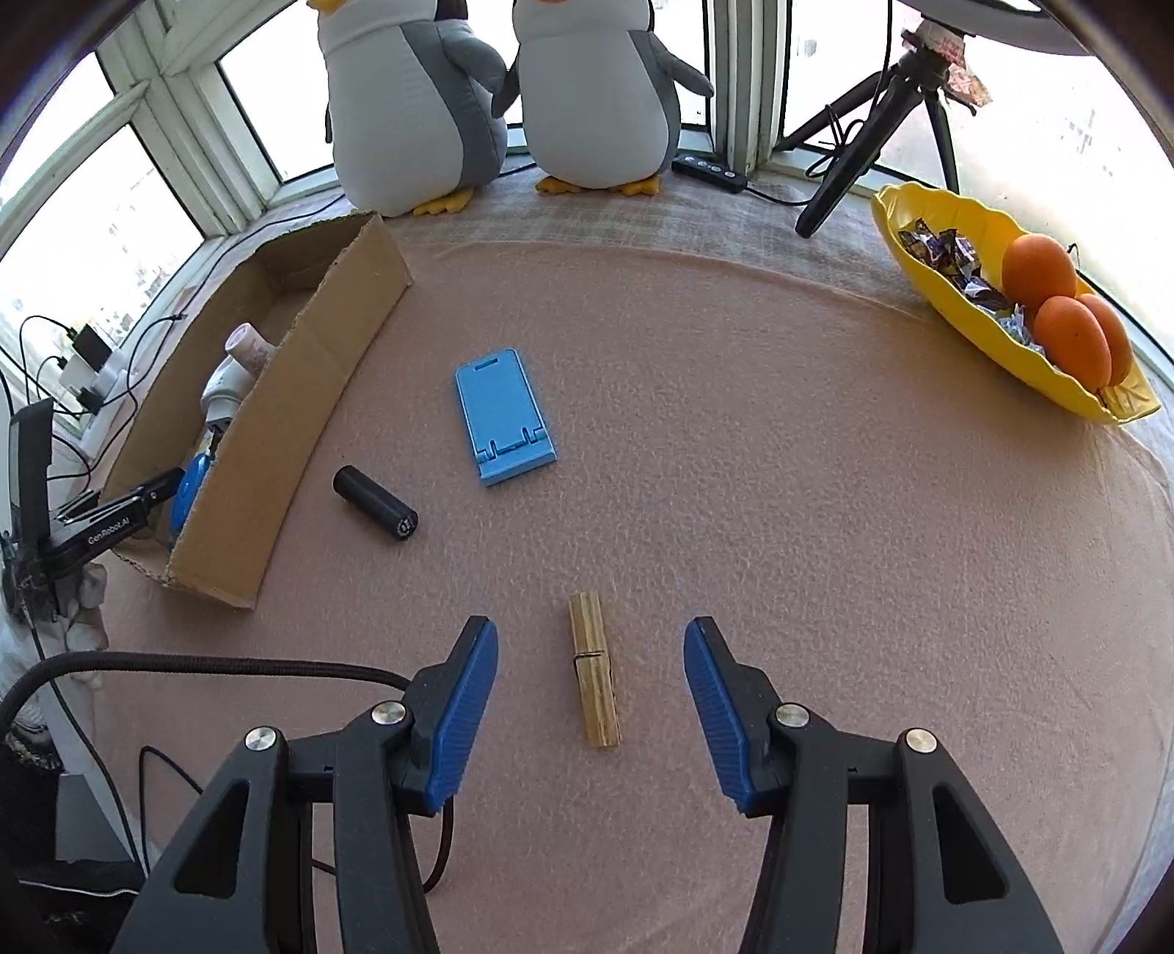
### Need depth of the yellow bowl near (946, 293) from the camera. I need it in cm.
17.4cm

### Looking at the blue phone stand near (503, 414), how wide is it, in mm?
37mm

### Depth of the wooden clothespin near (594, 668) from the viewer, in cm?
16.0cm

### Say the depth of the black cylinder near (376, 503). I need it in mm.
196mm

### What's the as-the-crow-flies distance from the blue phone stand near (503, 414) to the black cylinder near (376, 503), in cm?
7.5cm

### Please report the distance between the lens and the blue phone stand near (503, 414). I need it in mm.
218mm

